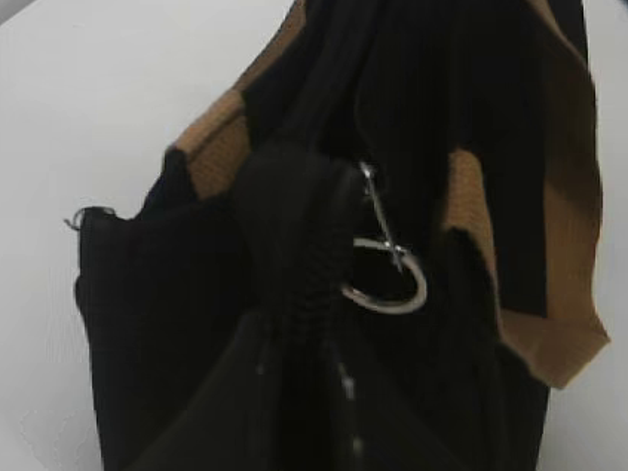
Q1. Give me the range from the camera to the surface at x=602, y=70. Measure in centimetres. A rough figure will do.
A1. approx. 49 centimetres

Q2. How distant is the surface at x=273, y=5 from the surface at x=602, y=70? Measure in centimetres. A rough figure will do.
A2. approx. 23 centimetres

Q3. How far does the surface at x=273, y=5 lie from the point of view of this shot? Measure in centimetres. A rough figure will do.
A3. approx. 53 centimetres

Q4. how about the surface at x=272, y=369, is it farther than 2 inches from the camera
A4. yep

